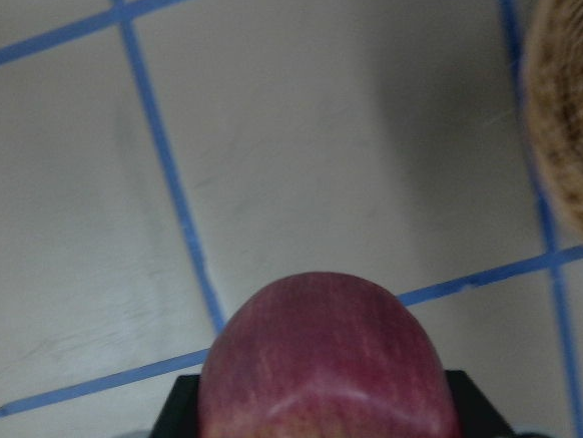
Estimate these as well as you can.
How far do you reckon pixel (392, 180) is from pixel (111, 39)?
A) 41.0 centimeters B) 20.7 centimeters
B
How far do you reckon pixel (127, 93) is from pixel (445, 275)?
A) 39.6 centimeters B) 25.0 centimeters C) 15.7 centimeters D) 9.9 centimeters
B
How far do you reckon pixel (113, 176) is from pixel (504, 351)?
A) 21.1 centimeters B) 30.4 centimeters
B
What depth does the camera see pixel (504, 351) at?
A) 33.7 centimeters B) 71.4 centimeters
A
